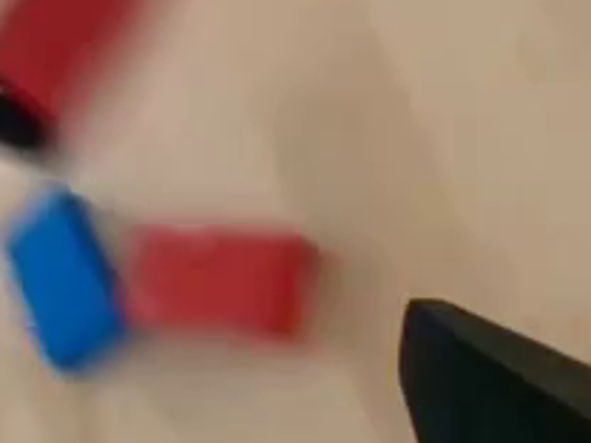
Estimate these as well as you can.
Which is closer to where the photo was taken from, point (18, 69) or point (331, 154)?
Point (18, 69) is in front.
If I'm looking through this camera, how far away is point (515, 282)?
Looks like 11 in.
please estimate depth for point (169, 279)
About 12 in.
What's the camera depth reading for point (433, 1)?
I'd estimate 12 in.
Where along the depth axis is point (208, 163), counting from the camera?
13 in or so.
